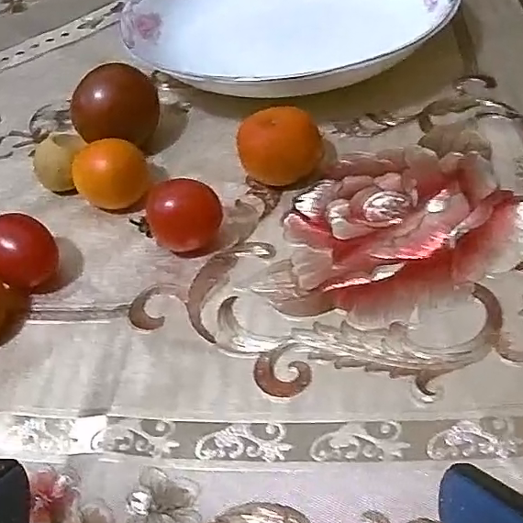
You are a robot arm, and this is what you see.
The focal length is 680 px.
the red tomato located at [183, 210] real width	3 cm
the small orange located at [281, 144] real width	3 cm
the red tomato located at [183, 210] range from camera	25 cm
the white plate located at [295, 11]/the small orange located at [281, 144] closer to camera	The small orange
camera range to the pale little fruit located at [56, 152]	29 cm
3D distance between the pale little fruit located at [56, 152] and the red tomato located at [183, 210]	8 cm
